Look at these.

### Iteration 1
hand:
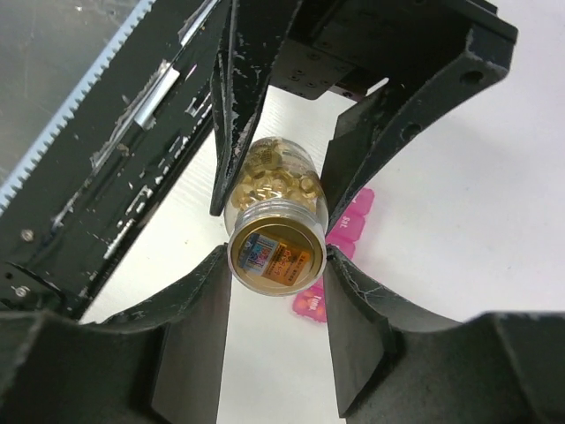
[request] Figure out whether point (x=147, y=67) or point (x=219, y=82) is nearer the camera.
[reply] Point (x=219, y=82).
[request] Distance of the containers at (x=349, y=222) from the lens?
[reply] 34.5 cm.
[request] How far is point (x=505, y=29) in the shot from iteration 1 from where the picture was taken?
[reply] 11.6 cm.
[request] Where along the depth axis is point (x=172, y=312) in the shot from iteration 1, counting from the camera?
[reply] 7.9 cm.

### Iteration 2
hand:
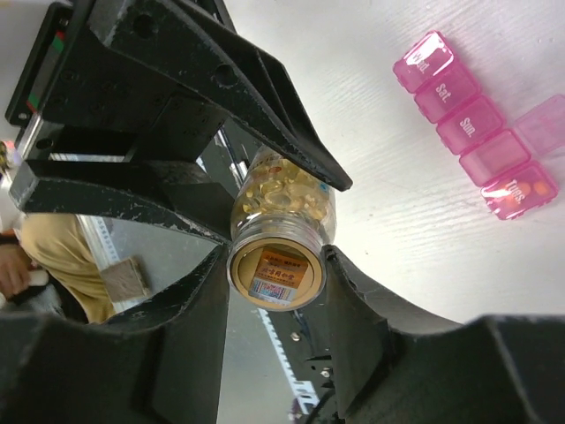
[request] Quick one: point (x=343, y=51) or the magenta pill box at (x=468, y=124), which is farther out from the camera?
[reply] Point (x=343, y=51).
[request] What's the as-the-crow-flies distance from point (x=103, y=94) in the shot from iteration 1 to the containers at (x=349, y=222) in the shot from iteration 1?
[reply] 28.4 cm.

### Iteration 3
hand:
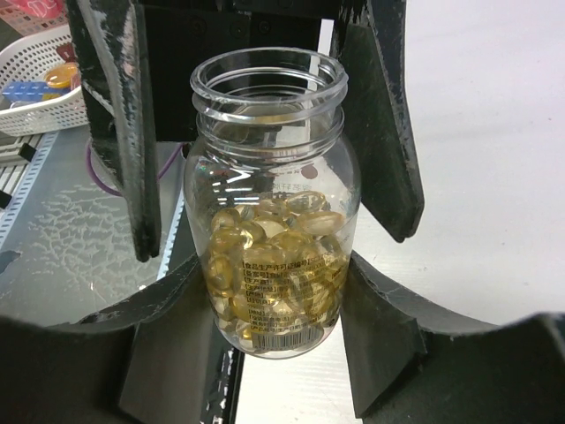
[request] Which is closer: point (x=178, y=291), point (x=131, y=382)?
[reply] Point (x=131, y=382).
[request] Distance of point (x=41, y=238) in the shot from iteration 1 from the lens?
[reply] 34.0 cm.
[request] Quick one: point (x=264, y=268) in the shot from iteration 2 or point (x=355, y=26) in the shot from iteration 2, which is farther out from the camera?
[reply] Point (x=355, y=26) in the shot from iteration 2.
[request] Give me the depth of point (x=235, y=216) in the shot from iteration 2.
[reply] 16.4 cm.
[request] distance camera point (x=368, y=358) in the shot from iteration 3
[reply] 9.6 cm.
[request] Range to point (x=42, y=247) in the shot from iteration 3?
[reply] 55.1 cm.
